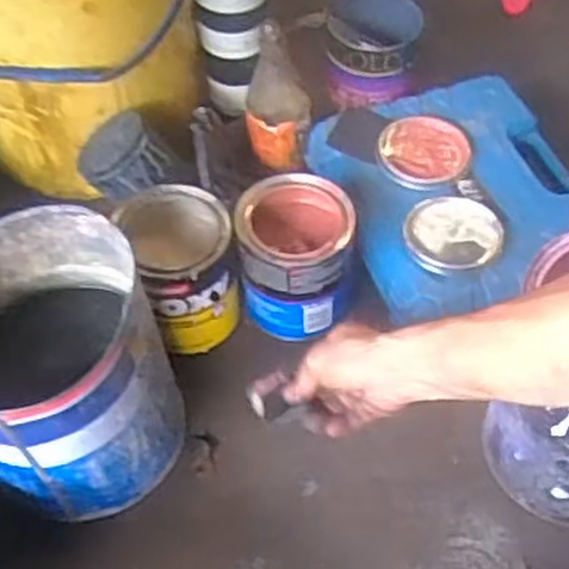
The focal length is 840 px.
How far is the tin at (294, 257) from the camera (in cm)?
78.0
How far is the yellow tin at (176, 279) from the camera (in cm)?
76.8
